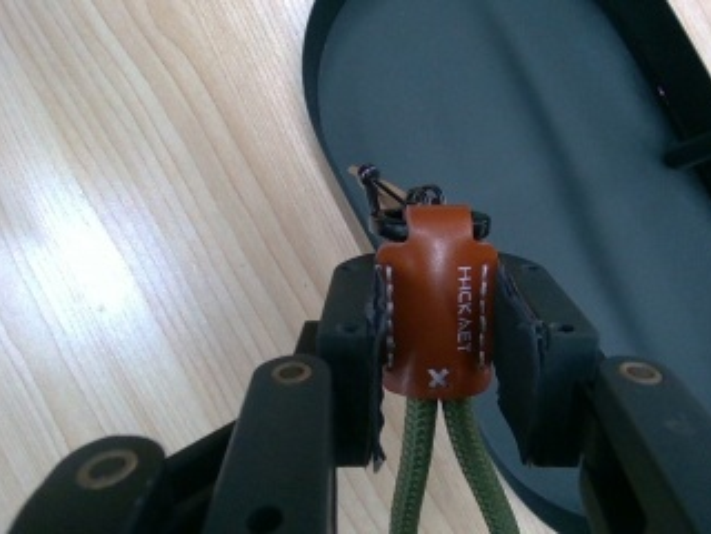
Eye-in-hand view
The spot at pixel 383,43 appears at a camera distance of 22.7 cm.
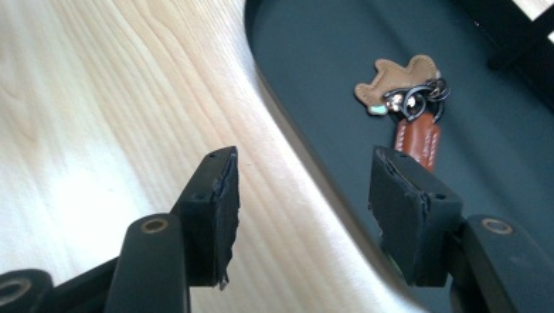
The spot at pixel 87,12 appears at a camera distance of 24.7 cm.
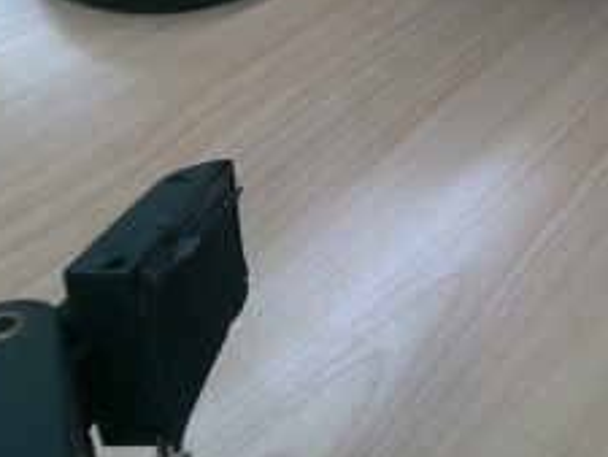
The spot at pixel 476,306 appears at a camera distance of 19.0 cm.
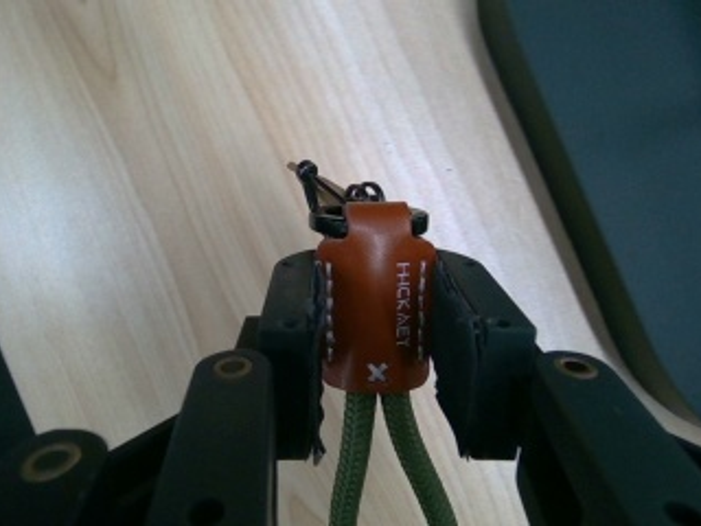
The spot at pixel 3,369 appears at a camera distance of 21.8 cm.
